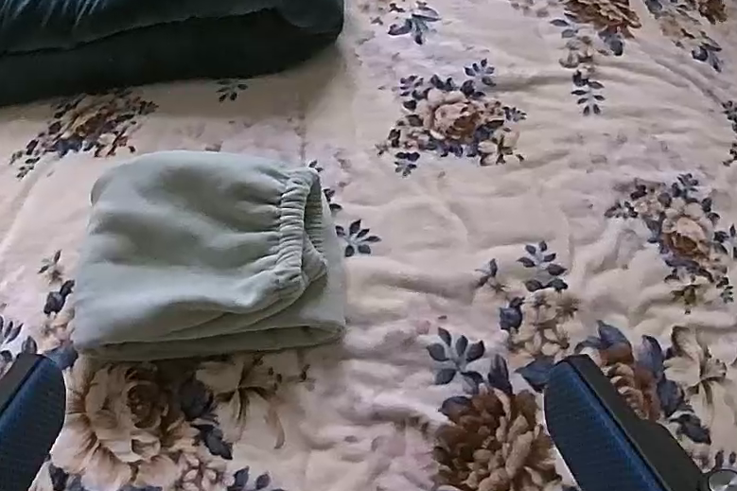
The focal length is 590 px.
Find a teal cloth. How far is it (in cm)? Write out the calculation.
Position in the image: (209, 252)
Edge pixels: (205, 152), (209, 355)
Span in the image = √((209 − 205)² + (355 − 152)²) = 203 px
Physical span ≈ 25.0 cm
Depth = focal length × physical span / span in the image = 590 × 25.0 / 203 = 72.7 cm
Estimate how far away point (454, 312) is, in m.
0.716
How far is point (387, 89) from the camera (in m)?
0.946
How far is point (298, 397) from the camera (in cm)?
65.7
